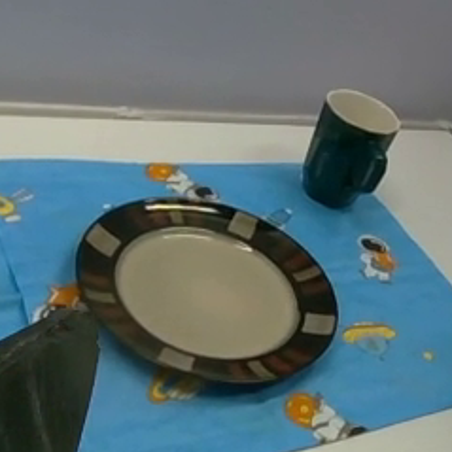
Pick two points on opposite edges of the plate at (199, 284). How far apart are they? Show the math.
True size ≈ 21.8 cm
Edge pixels: (80, 247), (333, 331)
Apparent size = √((333 - 80)² + (331 - 247)²) = 267 px
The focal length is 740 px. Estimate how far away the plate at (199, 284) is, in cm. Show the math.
Distance = focal length × true size / apparent size = 740 × 21.8 / 267 = 60.4 cm
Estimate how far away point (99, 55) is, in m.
0.789
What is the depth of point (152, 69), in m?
0.831
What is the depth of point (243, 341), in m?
0.598
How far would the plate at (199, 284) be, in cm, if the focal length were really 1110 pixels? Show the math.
Distance = focal length × true size / apparent size = 1110 × 21.8 / 267 = 90.6 cm
